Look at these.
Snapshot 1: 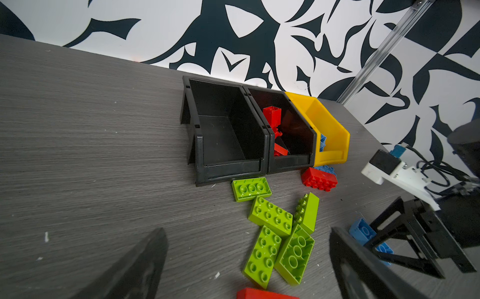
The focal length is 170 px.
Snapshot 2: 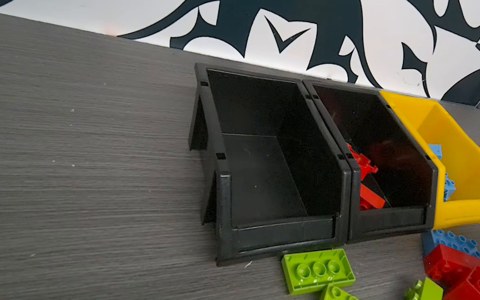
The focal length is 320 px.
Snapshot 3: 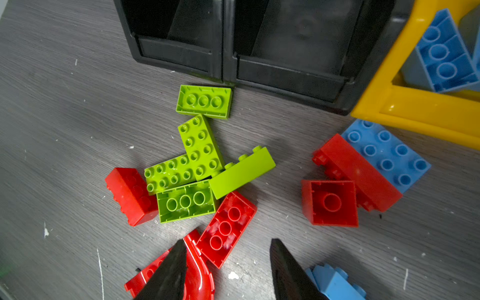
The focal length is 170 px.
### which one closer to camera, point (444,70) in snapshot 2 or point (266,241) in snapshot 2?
point (266,241) in snapshot 2

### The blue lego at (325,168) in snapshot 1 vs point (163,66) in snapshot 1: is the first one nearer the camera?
yes

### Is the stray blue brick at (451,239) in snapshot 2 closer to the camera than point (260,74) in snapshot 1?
yes

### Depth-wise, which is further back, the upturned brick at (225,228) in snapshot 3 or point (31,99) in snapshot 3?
point (31,99) in snapshot 3

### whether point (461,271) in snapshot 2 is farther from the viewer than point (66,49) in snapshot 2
no

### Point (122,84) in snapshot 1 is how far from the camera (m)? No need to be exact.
0.36 metres

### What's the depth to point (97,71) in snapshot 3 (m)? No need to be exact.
0.26 metres

